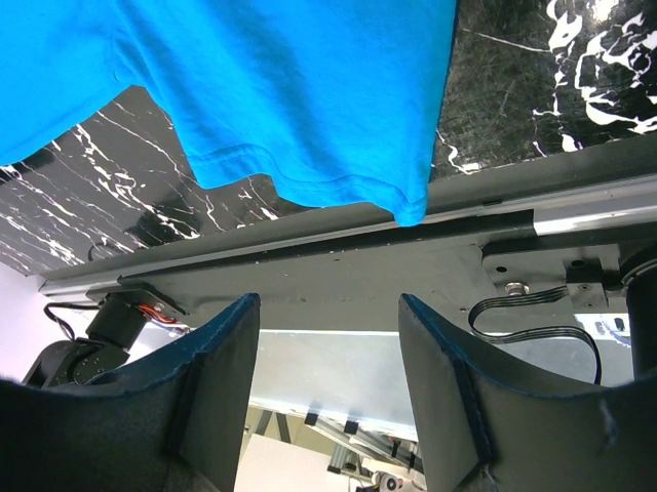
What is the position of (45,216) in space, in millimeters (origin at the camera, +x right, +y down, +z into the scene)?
(-311, -37, 431)

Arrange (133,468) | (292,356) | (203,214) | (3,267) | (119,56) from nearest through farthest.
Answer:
(133,468)
(119,56)
(203,214)
(292,356)
(3,267)

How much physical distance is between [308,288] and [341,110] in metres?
0.203

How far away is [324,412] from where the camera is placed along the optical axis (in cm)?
80.4

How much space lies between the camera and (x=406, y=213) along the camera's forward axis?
215 mm

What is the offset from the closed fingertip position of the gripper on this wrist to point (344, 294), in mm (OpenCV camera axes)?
(12, 19, 201)

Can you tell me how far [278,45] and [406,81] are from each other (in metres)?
0.056

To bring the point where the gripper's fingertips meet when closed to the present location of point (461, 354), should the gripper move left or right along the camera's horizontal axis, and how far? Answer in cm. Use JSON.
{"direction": "right", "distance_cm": 3.1}

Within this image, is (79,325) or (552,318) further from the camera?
(79,325)

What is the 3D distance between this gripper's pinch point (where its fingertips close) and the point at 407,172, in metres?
0.087

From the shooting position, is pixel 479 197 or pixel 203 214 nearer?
pixel 479 197

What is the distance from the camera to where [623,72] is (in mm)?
143

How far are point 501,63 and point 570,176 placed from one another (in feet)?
0.282

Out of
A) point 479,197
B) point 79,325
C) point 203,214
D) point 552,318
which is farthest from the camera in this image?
point 79,325

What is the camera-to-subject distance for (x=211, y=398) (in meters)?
0.092

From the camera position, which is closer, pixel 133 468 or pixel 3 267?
pixel 133 468

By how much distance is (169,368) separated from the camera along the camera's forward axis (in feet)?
0.265

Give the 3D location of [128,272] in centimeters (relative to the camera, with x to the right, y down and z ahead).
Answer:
(-26.4, 2.8, 51.8)

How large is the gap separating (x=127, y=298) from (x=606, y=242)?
0.548 meters

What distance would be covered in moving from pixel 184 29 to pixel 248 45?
0.032 meters

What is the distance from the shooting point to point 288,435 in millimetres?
3027

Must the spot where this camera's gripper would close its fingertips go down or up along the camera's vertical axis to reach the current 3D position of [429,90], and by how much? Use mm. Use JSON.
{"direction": "up", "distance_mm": 86}

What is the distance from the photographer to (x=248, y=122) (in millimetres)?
214

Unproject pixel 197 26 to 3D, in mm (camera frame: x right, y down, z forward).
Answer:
(-58, -97, 172)

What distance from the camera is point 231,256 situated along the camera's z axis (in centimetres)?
39.0

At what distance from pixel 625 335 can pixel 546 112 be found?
193 millimetres

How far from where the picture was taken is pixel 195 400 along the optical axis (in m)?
0.081
